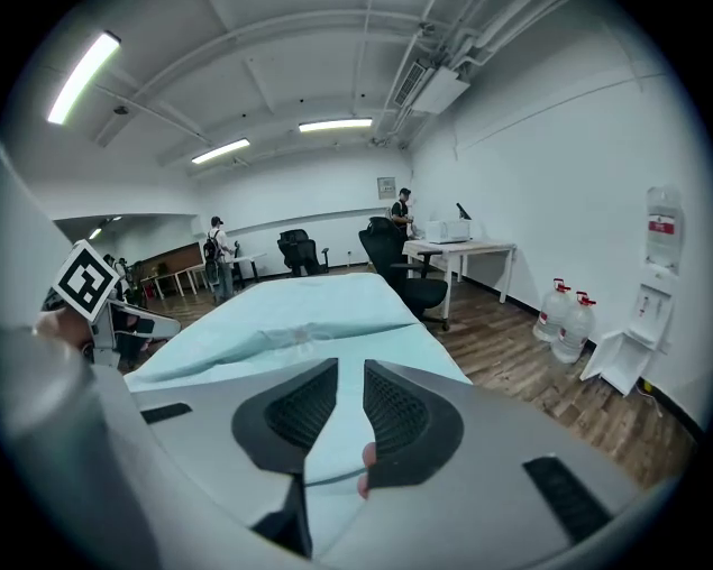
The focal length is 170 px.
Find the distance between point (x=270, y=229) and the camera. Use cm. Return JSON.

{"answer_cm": 384.0}

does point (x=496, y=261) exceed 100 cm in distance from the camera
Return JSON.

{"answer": true}

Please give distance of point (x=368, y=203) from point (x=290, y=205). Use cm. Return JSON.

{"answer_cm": 189.2}

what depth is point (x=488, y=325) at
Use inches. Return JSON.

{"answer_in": 56.2}

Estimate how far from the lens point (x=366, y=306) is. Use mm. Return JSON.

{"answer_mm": 530}

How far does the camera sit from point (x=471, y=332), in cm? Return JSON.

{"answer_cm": 140.4}

